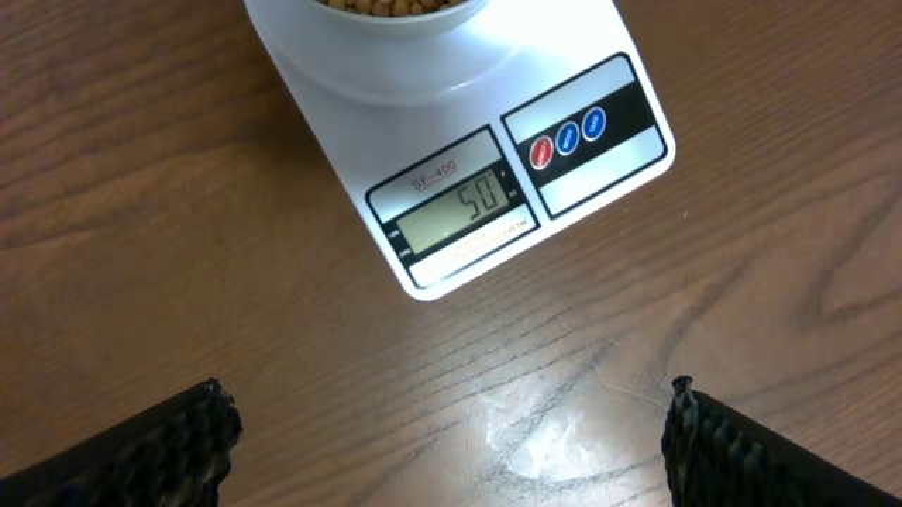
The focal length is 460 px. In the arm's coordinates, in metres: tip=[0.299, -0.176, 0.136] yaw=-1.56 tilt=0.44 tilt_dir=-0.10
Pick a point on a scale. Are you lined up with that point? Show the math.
Scale: pixel (489, 127)
Where the gripper would land: (439, 312)
Error right in the image ≈ 0.022 m
Error up in the image ≈ 0.091 m
Image right, in the arm's axes = (cos(yaw), sin(yaw)) = (cos(-1.56), sin(-1.56)) = (0.011, -1.000)
Image up, in the arm's axes = (-sin(yaw), cos(yaw)) = (1.000, 0.011)
Move = error right * image right + error up * image up = 0.022 * (0.011, -1.000) + 0.091 * (1.000, 0.011) = (0.091, -0.021) m
New position = tip + move = (0.299, -0.176) + (0.091, -0.021) = (0.390, -0.197) m
Length of the move = sqrt(0.091^2 + (-0.021)^2) = 0.093 m
Lined up (within 0.02 m)? 0.093 >= 0.02, so no
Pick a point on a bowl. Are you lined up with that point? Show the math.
Bowl: pixel (424, 26)
Where the gripper would land: (439, 312)
Error right in the image ≈ -0.008 m
Error up in the image ≈ 0.119 m
Image right, in the arm's axes = (cos(yaw), sin(yaw)) = (cos(-1.56), sin(-1.56)) = (0.011, -1.000)
Image up, in the arm's axes = (-sin(yaw), cos(yaw)) = (1.000, 0.011)
Move = error right * image right + error up * image up = -0.008 * (0.011, -1.000) + 0.119 * (1.000, 0.011) = (0.119, 0.009) m
New position = tip + move = (0.299, -0.176) + (0.119, 0.009) = (0.418, -0.167) m
Length of the move = sqrt(0.119^2 + 0.009^2) = 0.119 m
Lined up (within 0.02 m)? 0.119 >= 0.02, so no
